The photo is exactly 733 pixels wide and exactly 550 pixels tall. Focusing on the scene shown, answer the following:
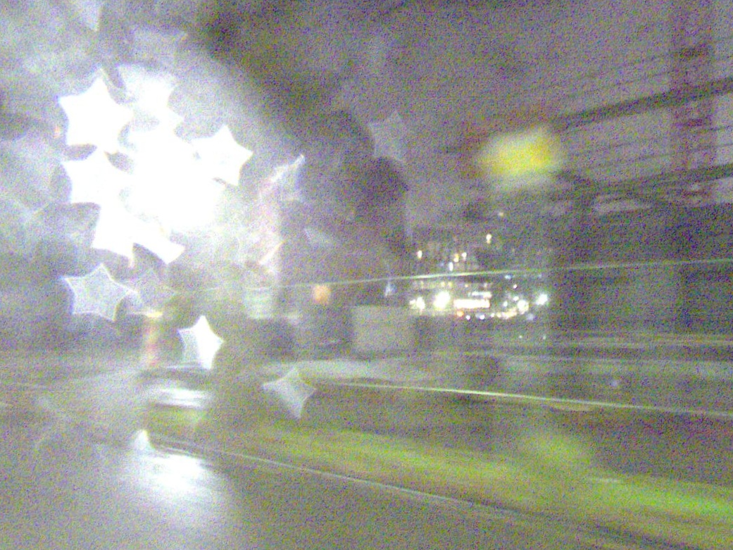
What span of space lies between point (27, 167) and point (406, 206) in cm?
2329

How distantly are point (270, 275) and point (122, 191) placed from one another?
2232cm

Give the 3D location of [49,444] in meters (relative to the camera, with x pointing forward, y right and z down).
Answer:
(33.31, -14.25, 7.51)

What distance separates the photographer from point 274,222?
1450 inches

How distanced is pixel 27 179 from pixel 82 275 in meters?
15.0

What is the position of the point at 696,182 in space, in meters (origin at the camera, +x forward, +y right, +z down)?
(16.93, 8.27, -2.28)

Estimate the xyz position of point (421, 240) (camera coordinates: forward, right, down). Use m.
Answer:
(70.23, 5.64, -3.37)

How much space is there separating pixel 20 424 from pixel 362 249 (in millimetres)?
30160

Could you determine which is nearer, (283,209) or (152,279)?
(283,209)

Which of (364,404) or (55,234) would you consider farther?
(55,234)

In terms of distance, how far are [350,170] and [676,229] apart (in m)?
24.5

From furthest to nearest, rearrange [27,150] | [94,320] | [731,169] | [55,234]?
[27,150] > [94,320] > [55,234] > [731,169]

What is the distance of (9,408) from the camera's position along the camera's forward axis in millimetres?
12908

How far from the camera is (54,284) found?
112ft

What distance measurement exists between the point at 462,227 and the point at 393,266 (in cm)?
2083

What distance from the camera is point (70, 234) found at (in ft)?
116

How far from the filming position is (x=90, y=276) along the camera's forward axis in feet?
118

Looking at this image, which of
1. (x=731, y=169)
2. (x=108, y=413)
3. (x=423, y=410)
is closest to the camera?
(x=423, y=410)

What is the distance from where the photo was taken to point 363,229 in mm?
40630

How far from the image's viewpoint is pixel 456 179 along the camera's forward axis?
21.3 meters

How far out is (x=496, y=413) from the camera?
9.77m

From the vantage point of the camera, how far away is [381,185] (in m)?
41.9
